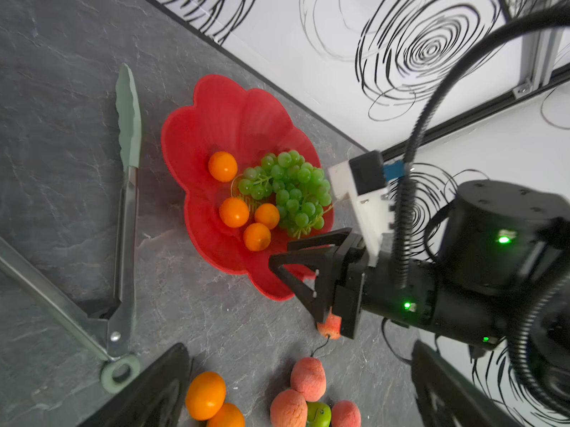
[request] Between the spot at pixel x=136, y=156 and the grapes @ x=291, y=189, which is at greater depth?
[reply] The grapes @ x=291, y=189
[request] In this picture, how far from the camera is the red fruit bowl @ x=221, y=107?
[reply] 0.288 metres
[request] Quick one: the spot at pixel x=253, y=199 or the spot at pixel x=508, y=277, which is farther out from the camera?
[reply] The spot at pixel x=253, y=199
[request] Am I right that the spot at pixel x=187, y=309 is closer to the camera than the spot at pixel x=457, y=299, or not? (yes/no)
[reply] No
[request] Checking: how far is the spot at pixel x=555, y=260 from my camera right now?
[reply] 0.133 metres
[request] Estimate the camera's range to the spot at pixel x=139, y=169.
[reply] 0.239 metres
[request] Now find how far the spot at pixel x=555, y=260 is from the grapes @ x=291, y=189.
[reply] 0.267 metres
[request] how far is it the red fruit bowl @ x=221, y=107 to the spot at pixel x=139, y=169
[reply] 0.112 metres
